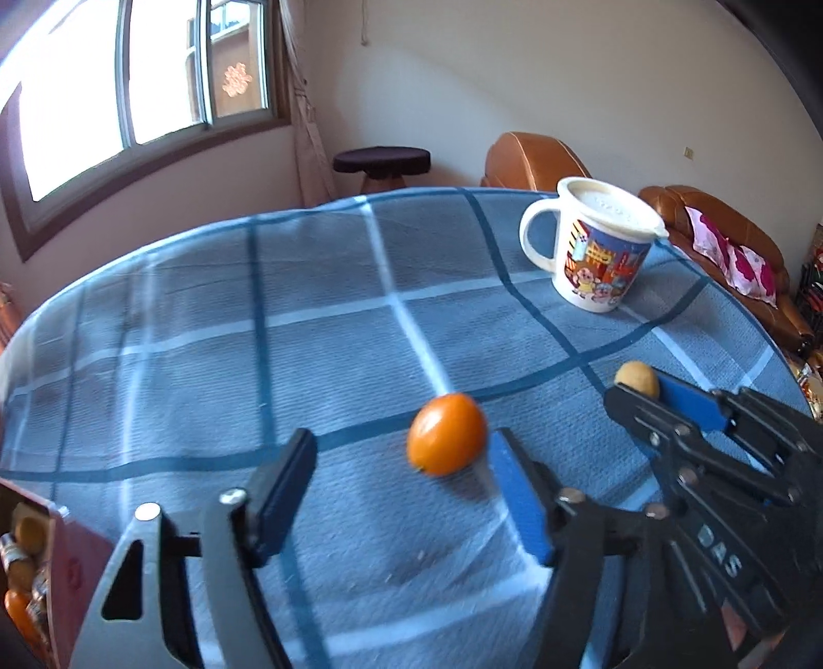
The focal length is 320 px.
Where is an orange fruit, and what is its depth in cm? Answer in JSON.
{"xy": [447, 435], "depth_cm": 13.2}
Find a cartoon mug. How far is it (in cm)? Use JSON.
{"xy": [607, 228], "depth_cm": 17.8}
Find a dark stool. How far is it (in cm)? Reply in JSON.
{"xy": [384, 165], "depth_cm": 158.7}
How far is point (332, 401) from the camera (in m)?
0.18
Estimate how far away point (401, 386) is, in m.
0.18
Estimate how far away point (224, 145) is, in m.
1.15
